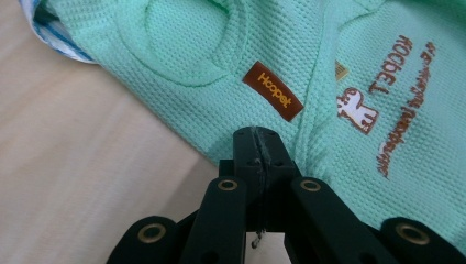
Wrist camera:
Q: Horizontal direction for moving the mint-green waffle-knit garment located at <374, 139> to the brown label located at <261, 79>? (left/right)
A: Left.
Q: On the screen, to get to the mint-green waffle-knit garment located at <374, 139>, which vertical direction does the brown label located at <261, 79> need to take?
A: Down.
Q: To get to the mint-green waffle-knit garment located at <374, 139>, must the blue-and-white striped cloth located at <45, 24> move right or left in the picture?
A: Right.
